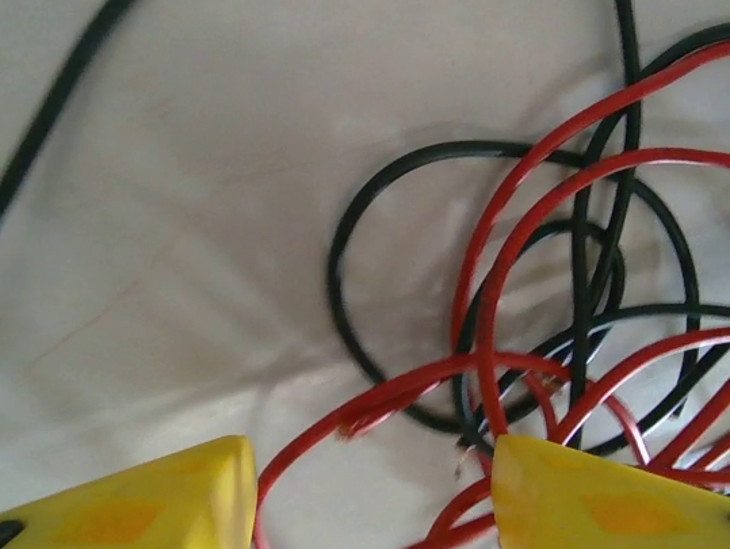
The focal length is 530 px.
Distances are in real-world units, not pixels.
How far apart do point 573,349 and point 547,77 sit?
0.06 meters

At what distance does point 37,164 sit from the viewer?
9.0 cm

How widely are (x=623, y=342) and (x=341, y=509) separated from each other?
0.266ft

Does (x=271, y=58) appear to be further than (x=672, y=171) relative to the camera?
No

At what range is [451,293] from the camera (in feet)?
0.39

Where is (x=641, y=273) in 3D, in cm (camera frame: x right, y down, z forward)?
(6.7, 0.0, 12.9)

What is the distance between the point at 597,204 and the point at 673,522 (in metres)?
0.07

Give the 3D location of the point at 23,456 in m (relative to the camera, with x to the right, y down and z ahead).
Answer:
(-0.067, 0.036, 0.105)

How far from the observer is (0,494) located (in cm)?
10.6

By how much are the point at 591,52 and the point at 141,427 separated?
120mm

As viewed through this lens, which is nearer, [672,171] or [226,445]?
[226,445]

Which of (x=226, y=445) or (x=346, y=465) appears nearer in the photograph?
(x=226, y=445)

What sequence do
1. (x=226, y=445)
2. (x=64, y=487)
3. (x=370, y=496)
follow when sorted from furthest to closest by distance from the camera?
(x=370, y=496), (x=64, y=487), (x=226, y=445)

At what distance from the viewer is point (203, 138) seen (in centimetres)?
9.5

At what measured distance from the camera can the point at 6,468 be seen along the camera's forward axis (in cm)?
10.5

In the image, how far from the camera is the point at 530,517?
7.5 cm

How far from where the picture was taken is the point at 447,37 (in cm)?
10.0

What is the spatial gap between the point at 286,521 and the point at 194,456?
0.173ft

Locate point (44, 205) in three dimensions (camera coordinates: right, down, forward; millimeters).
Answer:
(-56, -12, 92)

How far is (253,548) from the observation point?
12.5cm

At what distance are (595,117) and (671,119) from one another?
0.02 meters

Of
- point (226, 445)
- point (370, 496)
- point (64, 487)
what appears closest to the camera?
point (226, 445)

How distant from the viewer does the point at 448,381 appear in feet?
0.41
